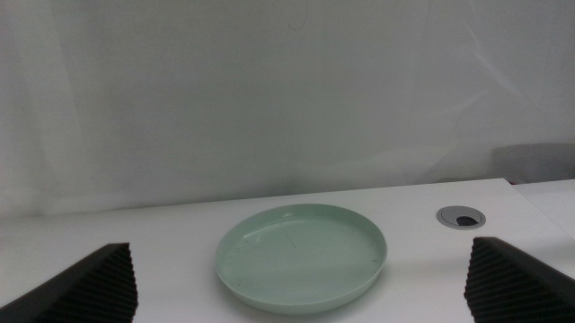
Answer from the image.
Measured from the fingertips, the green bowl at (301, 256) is 13.4 inches away.
